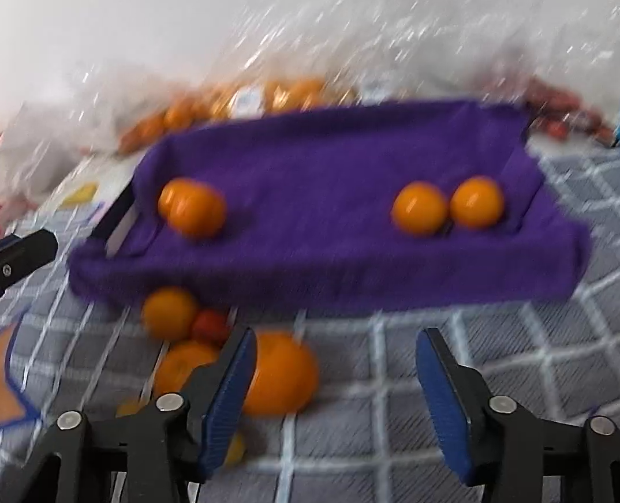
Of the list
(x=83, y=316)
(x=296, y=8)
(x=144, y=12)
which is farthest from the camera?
(x=144, y=12)

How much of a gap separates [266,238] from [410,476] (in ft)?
0.582

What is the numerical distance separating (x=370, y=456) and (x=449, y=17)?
1.187 ft

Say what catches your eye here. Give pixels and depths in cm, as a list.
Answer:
- purple towel [329, 162]: 30.7 cm
- small red tomato [209, 326]: 18.2 cm

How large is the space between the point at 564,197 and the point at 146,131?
497 mm

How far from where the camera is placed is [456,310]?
17.9 cm

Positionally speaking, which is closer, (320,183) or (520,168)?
(520,168)

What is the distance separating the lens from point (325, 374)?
0.170m

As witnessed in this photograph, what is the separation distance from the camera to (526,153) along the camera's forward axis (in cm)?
19.9

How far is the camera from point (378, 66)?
13.30 inches

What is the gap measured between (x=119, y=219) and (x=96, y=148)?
0.751ft

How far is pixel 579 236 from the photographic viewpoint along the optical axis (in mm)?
180

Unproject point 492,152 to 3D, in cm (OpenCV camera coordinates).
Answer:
(14.1, -7.7, 24.3)

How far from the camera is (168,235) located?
0.896ft

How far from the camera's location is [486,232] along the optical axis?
0.668 ft

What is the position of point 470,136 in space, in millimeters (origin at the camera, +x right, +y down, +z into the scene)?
(139, -100, 277)

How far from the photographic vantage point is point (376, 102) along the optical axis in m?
0.316

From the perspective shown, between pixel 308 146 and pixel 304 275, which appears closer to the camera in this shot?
pixel 304 275
